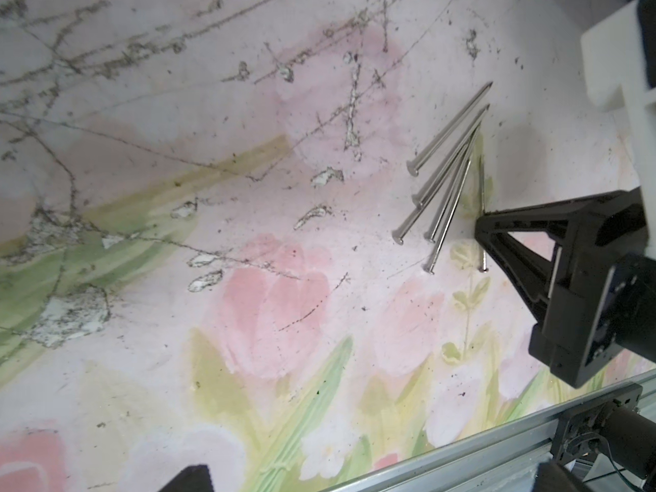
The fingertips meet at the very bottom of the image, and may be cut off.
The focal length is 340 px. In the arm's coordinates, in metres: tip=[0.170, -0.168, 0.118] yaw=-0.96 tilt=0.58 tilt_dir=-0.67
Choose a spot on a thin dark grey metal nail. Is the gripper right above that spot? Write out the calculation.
Thin dark grey metal nail: at (435, 254)
Where the gripper would land: (267, 338)
Gap right in the image ≈ 0.111 m
Gap up in the image ≈ 0.029 m
Image right, in the arm's axes = (cos(yaw), sin(yaw)) = (cos(-0.96), sin(-0.96)) = (0.574, -0.819)
Image up, in the arm's axes = (-sin(yaw), cos(yaw)) = (0.819, 0.574)
Move = gap right × image right + gap up × image up = 0.111 × (0.574, -0.819) + 0.029 × (0.819, 0.574) = (0.087, -0.074) m
Target = tip + move = (0.170, -0.168) + (0.087, -0.074) = (0.257, -0.242) m
Distance to move = √(0.087² + (-0.074)²) = 0.114 m
Lined up (within 0.02 m)? 0.114 ≥ 0.02, so no
